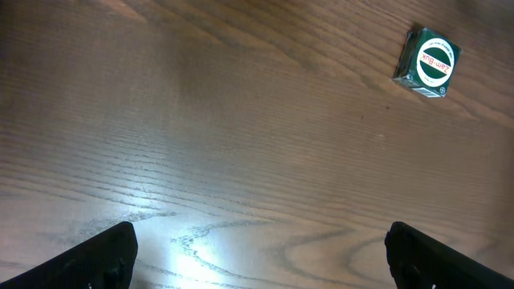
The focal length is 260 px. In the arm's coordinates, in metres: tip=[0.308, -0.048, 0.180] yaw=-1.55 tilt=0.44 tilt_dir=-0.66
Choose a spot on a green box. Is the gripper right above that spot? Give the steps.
Green box: at (430, 54)
Going straight down, the gripper lands at: (206, 156)
Gap right in the picture ≈ 0.260 m
Gap up in the picture ≈ 0.119 m
Picture right, in the arm's axes = (cos(yaw), sin(yaw)) = (cos(-1.55), sin(-1.55)) = (0.021, -1.000)
Picture up, in the arm's axes = (-sin(yaw), cos(yaw)) = (1.000, 0.021)
Move = gap right × picture right + gap up × picture up = 0.260 × (0.021, -1.000) + 0.119 × (1.000, 0.021) = (0.124, -0.258) m
Goal = tip + move = (0.308, -0.048) + (0.124, -0.258) = (0.432, -0.306) m
Length of the move = √(0.124² + (-0.258)²) = 0.286 m
Lined up (within 0.02 m)? 0.286 ≥ 0.02, so no
